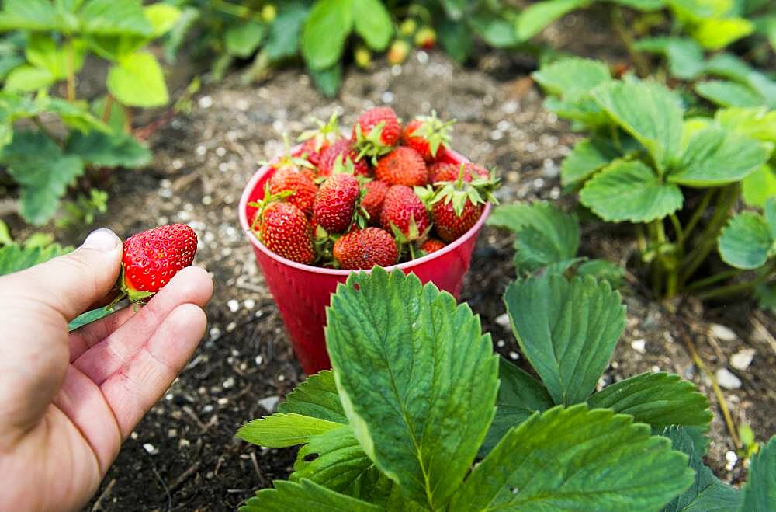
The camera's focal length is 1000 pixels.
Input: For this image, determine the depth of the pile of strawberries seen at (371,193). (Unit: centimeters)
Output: 50.7 cm
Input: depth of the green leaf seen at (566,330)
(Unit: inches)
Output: 19.3 in
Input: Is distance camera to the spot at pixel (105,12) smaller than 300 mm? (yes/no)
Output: no
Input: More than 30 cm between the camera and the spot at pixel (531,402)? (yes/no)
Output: yes
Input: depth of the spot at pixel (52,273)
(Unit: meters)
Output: 0.424 m
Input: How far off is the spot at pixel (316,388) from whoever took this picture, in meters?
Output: 0.456 m
